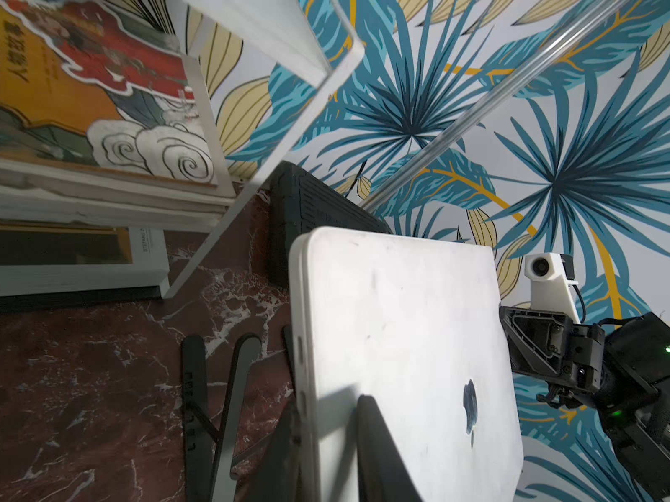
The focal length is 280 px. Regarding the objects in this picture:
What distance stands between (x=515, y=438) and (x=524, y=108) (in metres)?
0.734

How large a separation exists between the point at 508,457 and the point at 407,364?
0.186 metres

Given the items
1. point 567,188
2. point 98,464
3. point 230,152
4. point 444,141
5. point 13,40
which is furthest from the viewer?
point 444,141

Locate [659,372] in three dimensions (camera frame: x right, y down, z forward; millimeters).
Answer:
(347, 122, 310)

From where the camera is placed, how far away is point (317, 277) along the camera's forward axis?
0.285 ft

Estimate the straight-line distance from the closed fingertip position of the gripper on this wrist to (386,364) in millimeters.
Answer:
28

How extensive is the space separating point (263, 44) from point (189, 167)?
0.435ft

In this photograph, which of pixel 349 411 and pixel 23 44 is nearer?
pixel 349 411

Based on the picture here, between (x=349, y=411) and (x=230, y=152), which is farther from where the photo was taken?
(x=230, y=152)

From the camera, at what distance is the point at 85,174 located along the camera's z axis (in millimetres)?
184

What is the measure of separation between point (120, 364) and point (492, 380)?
381 mm

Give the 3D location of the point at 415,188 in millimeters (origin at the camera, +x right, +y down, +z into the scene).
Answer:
(250, -185, 890)

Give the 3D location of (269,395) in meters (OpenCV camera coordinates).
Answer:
(-0.099, 0.204, 0.421)

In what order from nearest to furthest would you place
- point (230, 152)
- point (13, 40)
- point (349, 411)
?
1. point (349, 411)
2. point (13, 40)
3. point (230, 152)

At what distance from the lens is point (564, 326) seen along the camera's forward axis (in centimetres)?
30.8

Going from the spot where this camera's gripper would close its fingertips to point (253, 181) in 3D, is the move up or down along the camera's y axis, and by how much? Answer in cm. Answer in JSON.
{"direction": "up", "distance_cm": 10.6}

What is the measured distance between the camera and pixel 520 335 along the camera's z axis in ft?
0.995

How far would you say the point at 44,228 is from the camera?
281mm

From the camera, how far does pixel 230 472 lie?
28.4cm

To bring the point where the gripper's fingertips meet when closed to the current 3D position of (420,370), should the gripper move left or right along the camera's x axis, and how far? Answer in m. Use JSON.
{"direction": "right", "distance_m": 0.042}

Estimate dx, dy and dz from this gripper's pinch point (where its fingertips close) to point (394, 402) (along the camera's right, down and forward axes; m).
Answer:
(0.025, 0.005, 0.015)

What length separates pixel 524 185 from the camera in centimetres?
70.2

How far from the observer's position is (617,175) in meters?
0.597

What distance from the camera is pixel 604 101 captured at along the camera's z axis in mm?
614

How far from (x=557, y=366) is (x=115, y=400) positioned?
0.469 m

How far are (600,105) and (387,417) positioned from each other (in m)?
0.832

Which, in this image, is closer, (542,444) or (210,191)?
(210,191)
